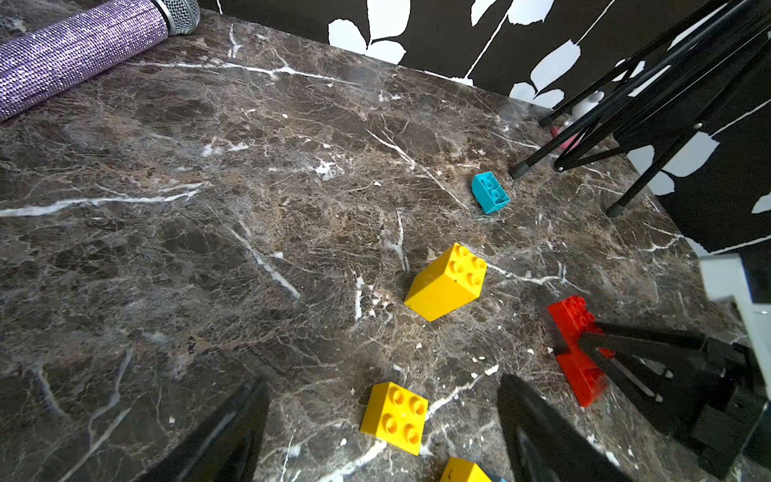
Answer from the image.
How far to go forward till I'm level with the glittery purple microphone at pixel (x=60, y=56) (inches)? 8 in
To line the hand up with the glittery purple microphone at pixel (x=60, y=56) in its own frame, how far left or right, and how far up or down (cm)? Left: 27 cm, then up: 11 cm
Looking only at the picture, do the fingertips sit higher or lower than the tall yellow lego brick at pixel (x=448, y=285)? Lower
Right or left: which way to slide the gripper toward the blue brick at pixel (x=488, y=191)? Right
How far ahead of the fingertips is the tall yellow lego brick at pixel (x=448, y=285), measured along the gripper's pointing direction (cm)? 11 cm
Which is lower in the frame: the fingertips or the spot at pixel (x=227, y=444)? The spot at pixel (x=227, y=444)
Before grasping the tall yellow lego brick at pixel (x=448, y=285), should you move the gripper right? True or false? True
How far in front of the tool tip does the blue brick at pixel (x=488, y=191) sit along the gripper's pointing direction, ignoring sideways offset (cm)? 29 cm
